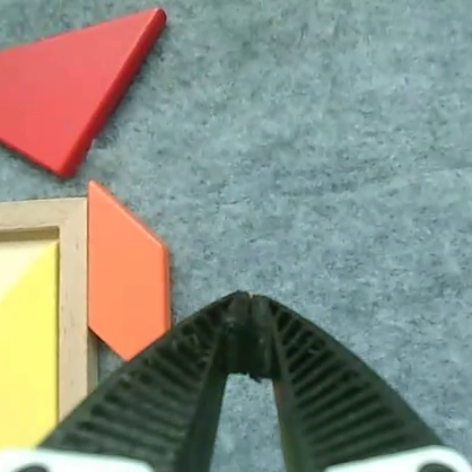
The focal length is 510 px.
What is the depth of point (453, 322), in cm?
16.8
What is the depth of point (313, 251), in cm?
17.4
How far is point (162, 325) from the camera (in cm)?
17.0
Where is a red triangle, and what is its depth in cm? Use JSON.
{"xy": [45, 92], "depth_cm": 18.0}
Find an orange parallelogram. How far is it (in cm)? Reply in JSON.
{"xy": [127, 272], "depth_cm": 17.4}
